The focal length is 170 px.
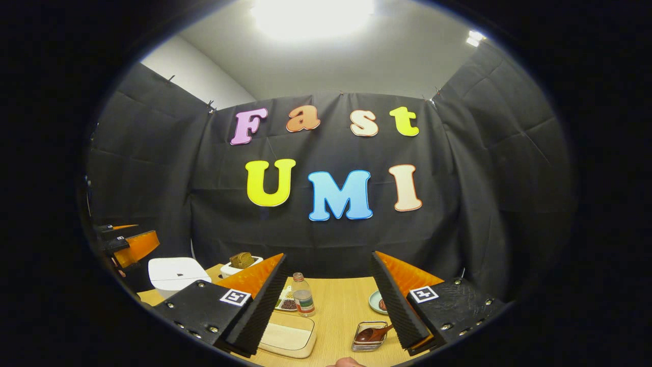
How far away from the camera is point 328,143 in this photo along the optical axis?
3.247ft

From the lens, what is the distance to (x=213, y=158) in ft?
3.293

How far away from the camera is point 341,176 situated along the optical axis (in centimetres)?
93.5

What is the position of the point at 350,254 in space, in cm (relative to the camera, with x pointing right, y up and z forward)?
(13.1, -42.7, 82.4)

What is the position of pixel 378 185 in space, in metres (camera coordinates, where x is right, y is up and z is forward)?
(0.289, -0.001, 0.895)

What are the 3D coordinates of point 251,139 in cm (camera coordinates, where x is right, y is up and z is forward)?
(-51.2, 35.9, 100.8)

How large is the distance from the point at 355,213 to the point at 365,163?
333 millimetres

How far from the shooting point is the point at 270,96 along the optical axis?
7.724 ft

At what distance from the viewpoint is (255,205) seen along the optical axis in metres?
0.943

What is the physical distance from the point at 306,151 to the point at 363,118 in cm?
46.1

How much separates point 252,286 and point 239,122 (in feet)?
4.208

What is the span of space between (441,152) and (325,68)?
6.649ft

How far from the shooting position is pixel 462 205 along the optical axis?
0.647m

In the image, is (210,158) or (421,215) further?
(210,158)

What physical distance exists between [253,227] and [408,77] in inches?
109.50

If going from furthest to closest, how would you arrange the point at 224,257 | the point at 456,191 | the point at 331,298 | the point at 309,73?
1. the point at 309,73
2. the point at 224,257
3. the point at 456,191
4. the point at 331,298

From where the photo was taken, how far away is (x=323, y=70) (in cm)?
180.5

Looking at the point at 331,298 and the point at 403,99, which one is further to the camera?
the point at 403,99

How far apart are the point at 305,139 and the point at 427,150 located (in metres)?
0.788

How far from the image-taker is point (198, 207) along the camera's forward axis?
3.124 feet

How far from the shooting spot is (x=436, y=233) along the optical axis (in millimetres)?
730

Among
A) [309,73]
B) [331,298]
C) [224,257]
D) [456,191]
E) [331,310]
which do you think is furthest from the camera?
[309,73]

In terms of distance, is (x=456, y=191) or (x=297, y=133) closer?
(x=456, y=191)
